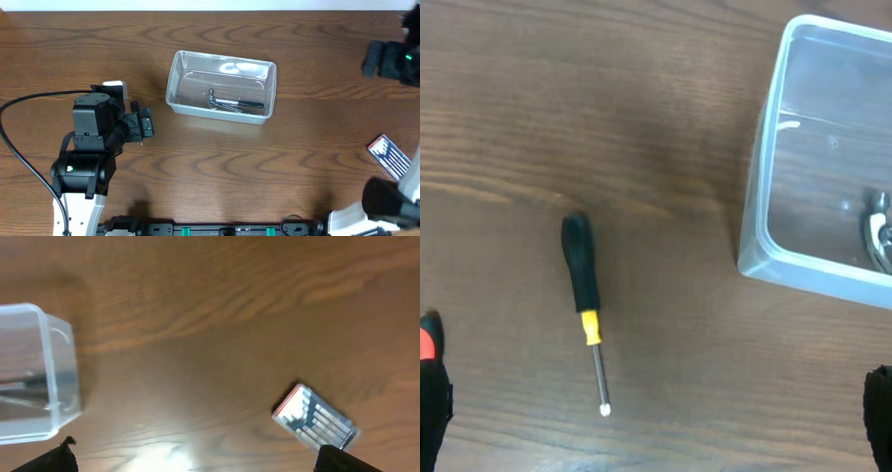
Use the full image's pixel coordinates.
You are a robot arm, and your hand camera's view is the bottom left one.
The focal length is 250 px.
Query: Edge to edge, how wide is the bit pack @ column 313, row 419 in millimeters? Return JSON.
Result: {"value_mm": 76}
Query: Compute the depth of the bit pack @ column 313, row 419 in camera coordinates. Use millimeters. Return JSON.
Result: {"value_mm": 417}
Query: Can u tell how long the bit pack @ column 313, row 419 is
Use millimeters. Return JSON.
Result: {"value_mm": 137}
